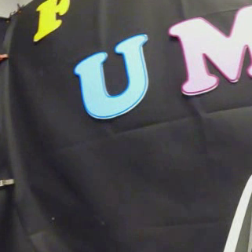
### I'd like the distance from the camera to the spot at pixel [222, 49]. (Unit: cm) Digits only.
72.7

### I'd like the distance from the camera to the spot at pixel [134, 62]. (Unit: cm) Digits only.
88.4

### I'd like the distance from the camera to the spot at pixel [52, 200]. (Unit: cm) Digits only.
103.4

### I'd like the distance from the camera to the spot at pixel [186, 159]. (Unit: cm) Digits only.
74.8

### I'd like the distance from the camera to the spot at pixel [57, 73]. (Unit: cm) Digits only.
108.2

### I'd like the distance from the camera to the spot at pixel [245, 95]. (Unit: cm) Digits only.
66.9

